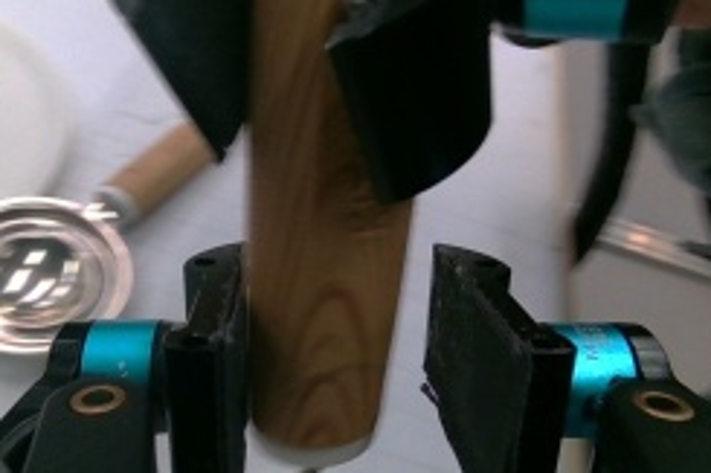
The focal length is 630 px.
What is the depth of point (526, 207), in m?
0.337
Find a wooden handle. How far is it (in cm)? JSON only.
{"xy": [172, 158], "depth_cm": 28.9}
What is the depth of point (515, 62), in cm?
42.8
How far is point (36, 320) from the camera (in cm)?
23.7
